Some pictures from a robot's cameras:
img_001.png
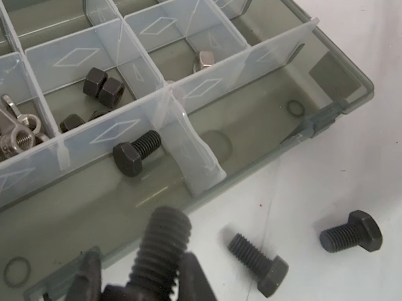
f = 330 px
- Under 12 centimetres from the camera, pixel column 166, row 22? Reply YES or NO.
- NO
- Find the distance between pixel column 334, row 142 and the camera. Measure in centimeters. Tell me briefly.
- Estimated at 30.1 centimetres.
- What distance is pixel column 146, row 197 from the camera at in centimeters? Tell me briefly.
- Maybe 23.5 centimetres.
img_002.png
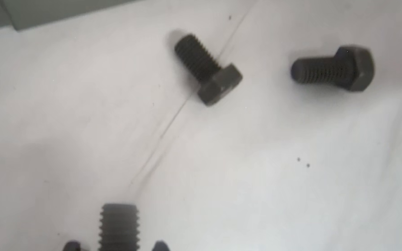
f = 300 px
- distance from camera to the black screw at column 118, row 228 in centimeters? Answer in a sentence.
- The black screw at column 118, row 228 sits about 9.5 centimetres away.
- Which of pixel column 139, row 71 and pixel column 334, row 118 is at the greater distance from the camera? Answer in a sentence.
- I'd go with pixel column 334, row 118.
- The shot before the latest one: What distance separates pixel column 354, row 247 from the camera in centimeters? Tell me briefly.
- About 26.8 centimetres from the camera.
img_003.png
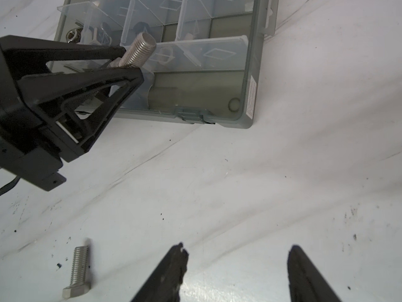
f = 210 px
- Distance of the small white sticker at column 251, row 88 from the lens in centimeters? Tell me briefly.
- Estimated at 18.7 centimetres.
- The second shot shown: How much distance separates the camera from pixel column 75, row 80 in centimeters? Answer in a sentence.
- The camera is 14.2 centimetres from pixel column 75, row 80.
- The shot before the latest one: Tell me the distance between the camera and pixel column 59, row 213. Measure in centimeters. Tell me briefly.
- Somewhere near 13.3 centimetres.
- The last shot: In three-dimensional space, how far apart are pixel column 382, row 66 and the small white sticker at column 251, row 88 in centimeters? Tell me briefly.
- roughly 11.8 centimetres
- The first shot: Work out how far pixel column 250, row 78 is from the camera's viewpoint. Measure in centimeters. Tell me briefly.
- 29.0 centimetres from the camera.
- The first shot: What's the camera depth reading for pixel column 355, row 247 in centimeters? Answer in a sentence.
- It's 26.9 centimetres away.
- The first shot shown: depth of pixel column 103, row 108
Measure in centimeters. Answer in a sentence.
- Pixel column 103, row 108 sits about 24.8 centimetres away.
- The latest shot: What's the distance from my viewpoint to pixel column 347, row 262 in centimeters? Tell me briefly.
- Around 16.4 centimetres.
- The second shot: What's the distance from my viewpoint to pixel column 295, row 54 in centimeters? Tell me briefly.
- 19.3 centimetres or so.
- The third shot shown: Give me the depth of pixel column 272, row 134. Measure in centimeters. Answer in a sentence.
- It's 20.6 centimetres away.
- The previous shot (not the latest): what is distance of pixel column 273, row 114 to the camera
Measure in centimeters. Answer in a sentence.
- Pixel column 273, row 114 sits about 18.2 centimetres away.
